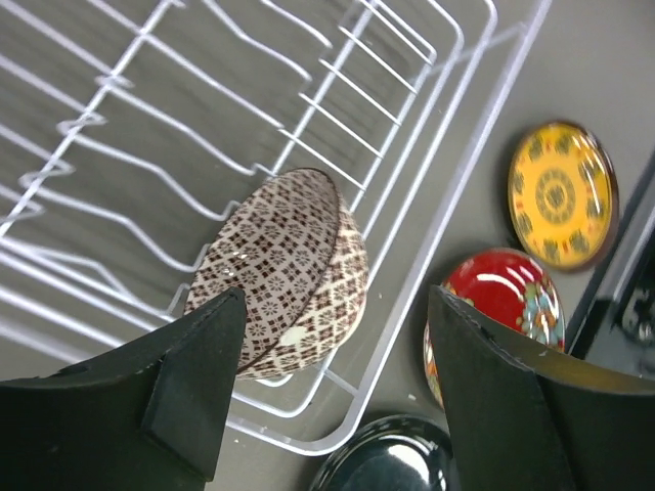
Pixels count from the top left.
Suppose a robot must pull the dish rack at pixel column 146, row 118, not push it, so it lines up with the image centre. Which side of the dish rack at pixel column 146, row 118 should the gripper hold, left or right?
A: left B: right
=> B
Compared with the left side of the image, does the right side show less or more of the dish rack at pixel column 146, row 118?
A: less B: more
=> A
